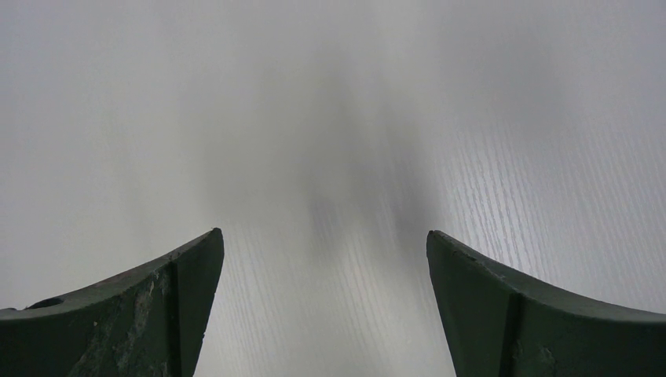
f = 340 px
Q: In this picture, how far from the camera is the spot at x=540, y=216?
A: 20.5 cm
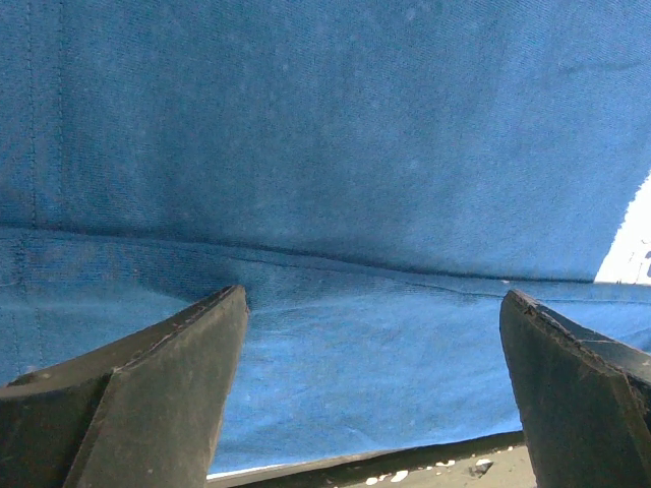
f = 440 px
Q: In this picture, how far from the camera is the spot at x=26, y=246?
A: 12.8 cm
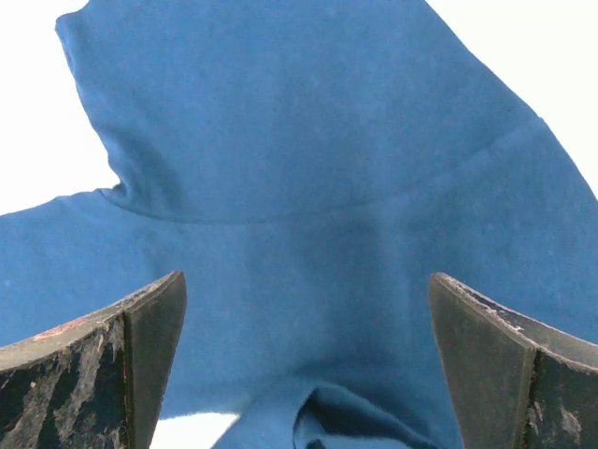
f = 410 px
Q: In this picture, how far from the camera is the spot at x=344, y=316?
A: 18.7 cm
